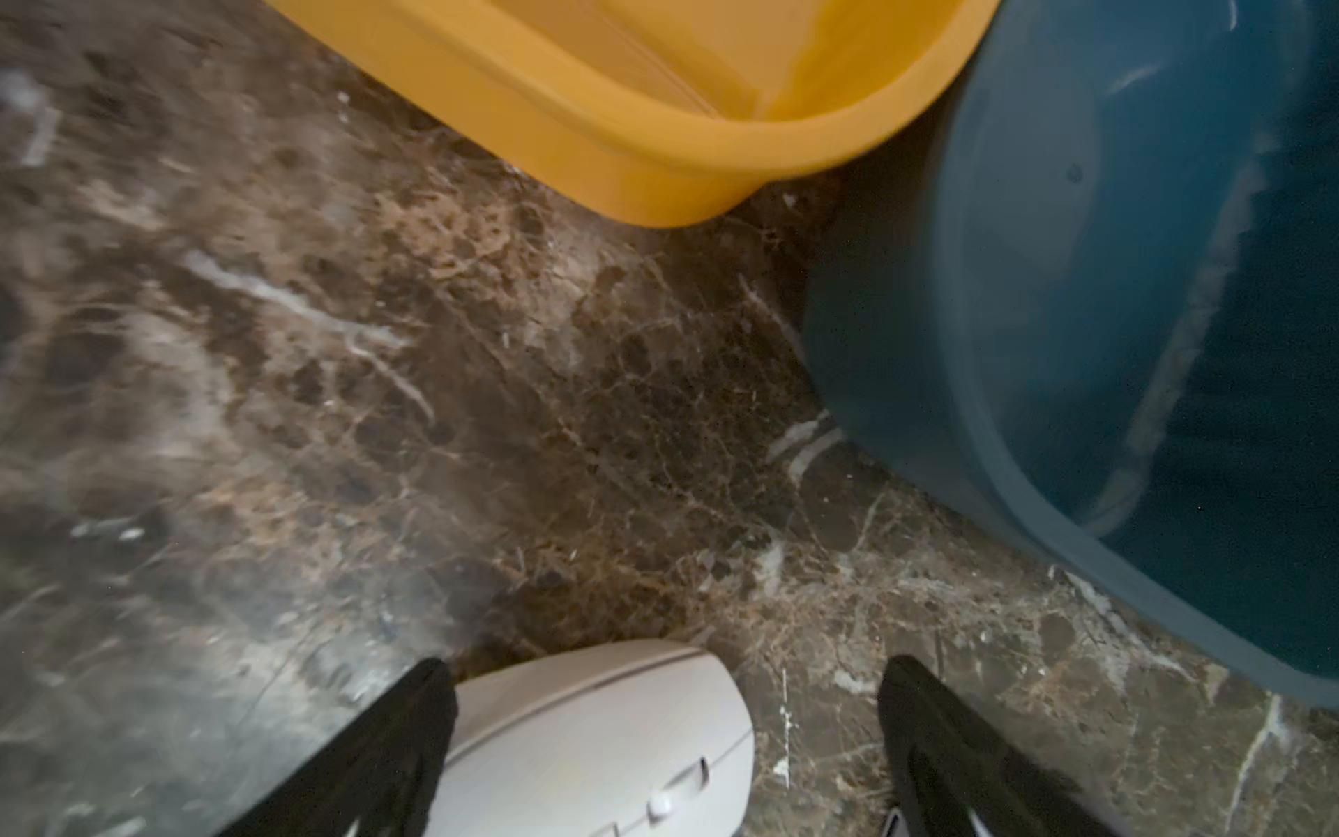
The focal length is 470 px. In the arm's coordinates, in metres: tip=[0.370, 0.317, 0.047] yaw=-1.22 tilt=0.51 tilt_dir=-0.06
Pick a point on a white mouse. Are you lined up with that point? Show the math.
White mouse: at (579, 746)
Spot straight below the gripper: (640, 611)
Offset right in the image ~ -0.017 m
Offset up in the image ~ -0.015 m
Image right, in the arm's axes = (cos(yaw), sin(yaw)) = (cos(-1.22), sin(-1.22)) = (0.344, -0.939)
Image up, in the arm's axes = (-sin(yaw), cos(yaw)) = (0.939, 0.344)
Move = offset right * image right + offset up * image up = -0.017 * (0.344, -0.939) + (-0.015) * (0.939, 0.344) = (-0.020, 0.011) m
Goal = tip + move = (0.370, 0.317) + (-0.020, 0.011) = (0.350, 0.328) m
Length of the move = sqrt((-0.020)**2 + 0.011**2) = 0.023 m
Lined up (within 0.02 m)? 0.023 >= 0.02, so no
